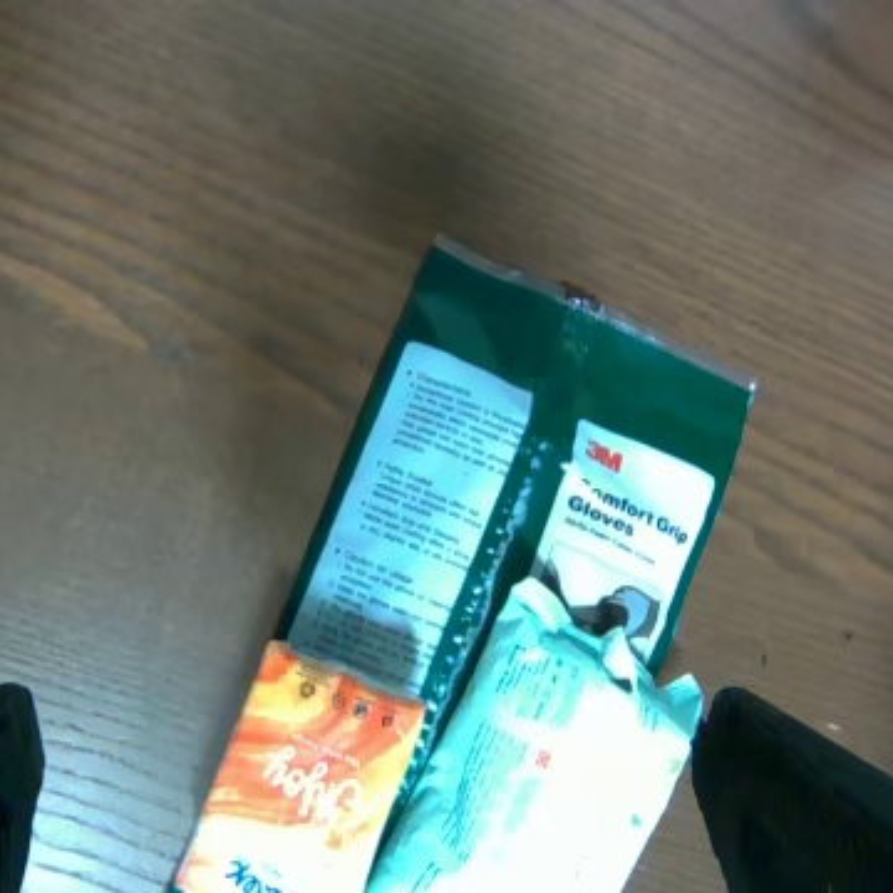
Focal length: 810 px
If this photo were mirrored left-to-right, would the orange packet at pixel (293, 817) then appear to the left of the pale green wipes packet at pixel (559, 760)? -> no
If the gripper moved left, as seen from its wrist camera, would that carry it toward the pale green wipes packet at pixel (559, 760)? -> no
